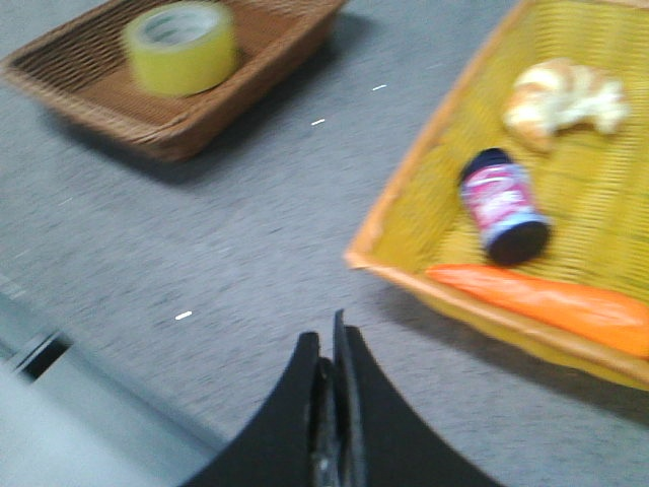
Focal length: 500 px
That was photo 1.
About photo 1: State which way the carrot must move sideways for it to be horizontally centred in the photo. Left.
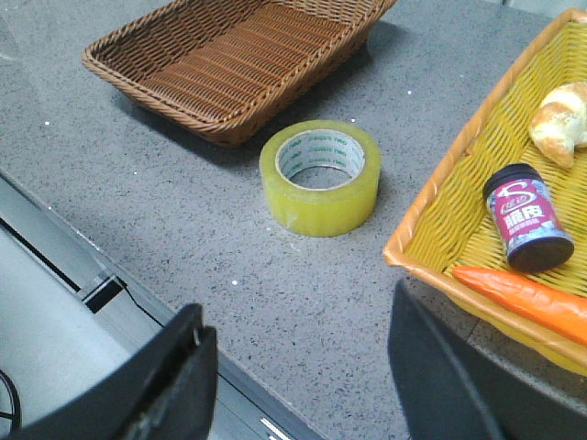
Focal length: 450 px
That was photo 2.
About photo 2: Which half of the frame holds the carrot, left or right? Right.
